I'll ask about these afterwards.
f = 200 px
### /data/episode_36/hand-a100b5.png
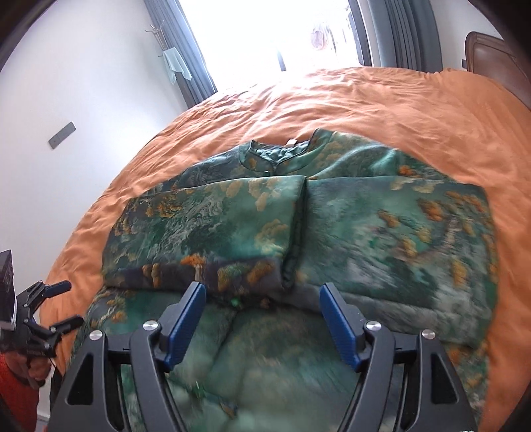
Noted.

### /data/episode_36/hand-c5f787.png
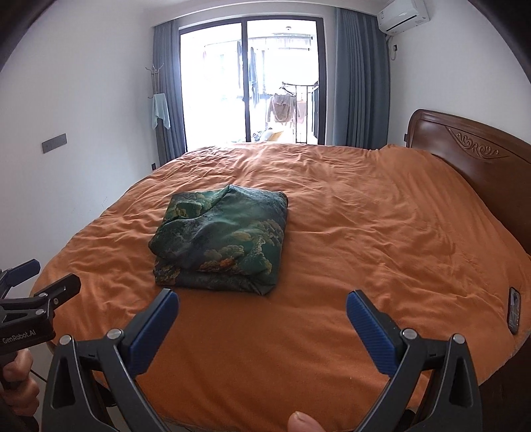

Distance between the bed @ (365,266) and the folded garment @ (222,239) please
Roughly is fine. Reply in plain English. About 32 centimetres.
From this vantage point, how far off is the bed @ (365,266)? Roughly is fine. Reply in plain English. Maybe 42 centimetres.
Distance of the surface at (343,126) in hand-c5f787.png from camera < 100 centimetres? No
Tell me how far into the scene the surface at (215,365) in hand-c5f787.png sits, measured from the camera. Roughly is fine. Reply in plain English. 25 centimetres, roughly.
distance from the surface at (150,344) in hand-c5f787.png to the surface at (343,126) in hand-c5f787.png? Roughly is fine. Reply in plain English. That's roughly 259 centimetres.
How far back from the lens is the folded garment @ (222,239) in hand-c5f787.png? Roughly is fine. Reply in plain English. Depth: 36 centimetres.
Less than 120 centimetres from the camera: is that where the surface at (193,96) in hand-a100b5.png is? No
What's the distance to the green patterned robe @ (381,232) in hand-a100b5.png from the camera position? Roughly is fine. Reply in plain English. Roughly 16 centimetres from the viewpoint.
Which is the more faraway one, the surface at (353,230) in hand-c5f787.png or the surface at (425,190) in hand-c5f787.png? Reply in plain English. That's the surface at (425,190) in hand-c5f787.png.
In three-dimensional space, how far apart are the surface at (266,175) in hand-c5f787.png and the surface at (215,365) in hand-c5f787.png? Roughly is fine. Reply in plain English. Roughly 82 centimetres.
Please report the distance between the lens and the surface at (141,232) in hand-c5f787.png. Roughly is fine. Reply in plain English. Roughly 54 centimetres.
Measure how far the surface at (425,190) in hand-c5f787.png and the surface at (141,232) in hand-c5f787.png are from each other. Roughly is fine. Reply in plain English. They're about 122 centimetres apart.
